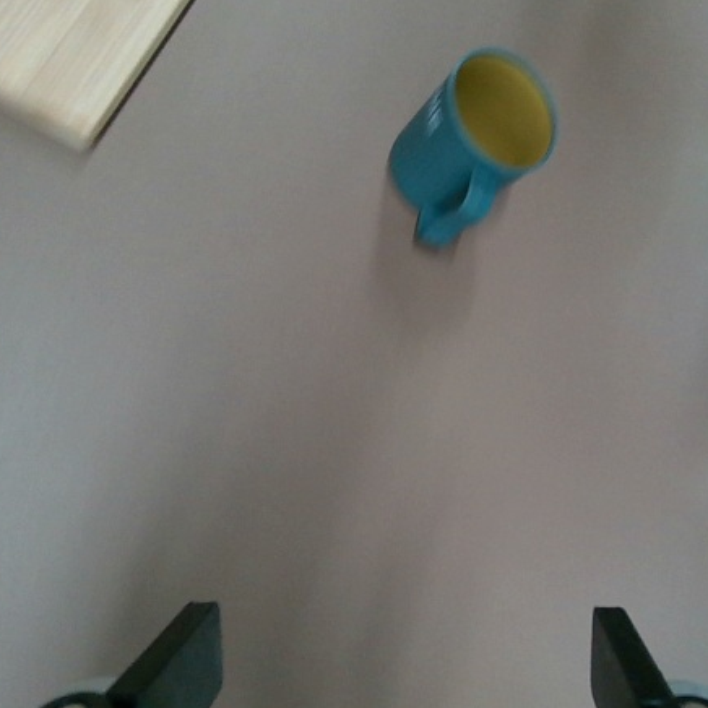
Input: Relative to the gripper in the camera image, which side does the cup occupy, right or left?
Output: Right.
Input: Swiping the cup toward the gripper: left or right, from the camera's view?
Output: Left.
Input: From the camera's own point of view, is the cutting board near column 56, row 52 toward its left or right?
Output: Left.
